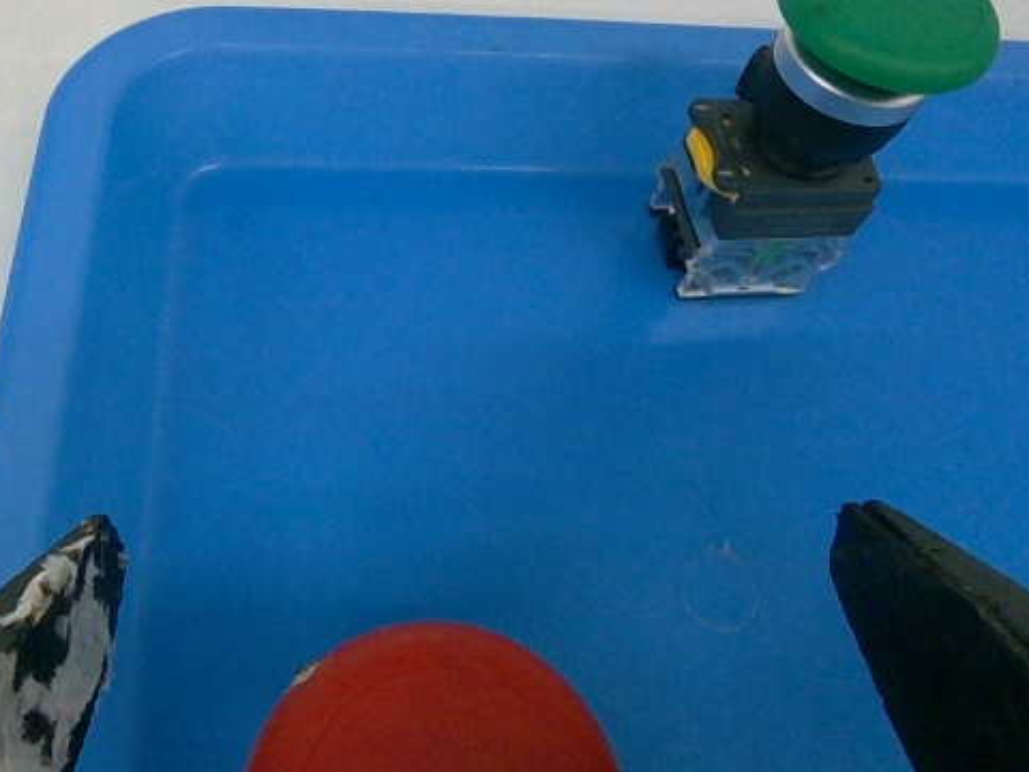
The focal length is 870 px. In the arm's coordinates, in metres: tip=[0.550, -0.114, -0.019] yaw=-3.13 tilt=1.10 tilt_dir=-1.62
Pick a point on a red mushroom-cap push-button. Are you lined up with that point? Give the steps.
Red mushroom-cap push-button: pixel (431, 736)
Spot straight below the gripper: (425, 656)
Offset right in the image ≈ -0.007 m
Offset up in the image ≈ -0.023 m
Image right, in the arm's axes = (cos(yaw), sin(yaw)) = (cos(-3.13), sin(-3.13)) = (-1.000, -0.012)
Image up, in the arm's axes = (-sin(yaw), cos(yaw)) = (0.012, -1.000)
Move = offset right · image right + offset up · image up = -0.007 · (-1.000, -0.012) + (-0.023) · (0.012, -1.000) = (0.007, 0.023) m
New position = tip + move = (0.550, -0.114) + (0.007, 0.023) = (0.557, -0.091) m
Distance to move = √(0.007² + 0.023²) = 0.024 m
Lined up (within 0.02 m)? 0.024 ≥ 0.02, so no
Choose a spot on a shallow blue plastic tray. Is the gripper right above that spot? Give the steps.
Shallow blue plastic tray: pixel (352, 348)
Spot straight below the gripper: (425, 656)
Offset right in the image ≈ -0.013 m
Offset up in the image ≈ 0.063 m
Image right, in the arm's axes = (cos(yaw), sin(yaw)) = (cos(-3.13), sin(-3.13)) = (-1.000, -0.012)
Image up, in the arm's axes = (-sin(yaw), cos(yaw)) = (0.012, -1.000)
Move = offset right · image right + offset up · image up = -0.013 · (-1.000, -0.012) + 0.063 · (0.012, -1.000) = (0.014, -0.063) m
New position = tip + move = (0.550, -0.114) + (0.014, -0.063) = (0.564, -0.177) m
Distance to move = √(0.014² + (-0.063)²) = 0.065 m
Lined up (within 0.02 m)? 0.065 ≥ 0.02, so no
